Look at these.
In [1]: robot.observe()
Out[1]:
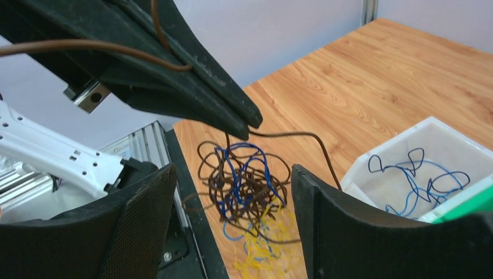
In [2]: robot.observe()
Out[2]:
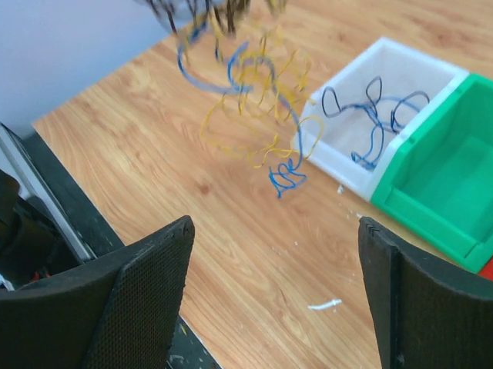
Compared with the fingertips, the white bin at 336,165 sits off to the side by 2 inches right.
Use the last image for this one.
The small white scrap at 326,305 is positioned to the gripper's right.
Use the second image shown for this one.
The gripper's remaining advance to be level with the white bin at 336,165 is 7 inches.
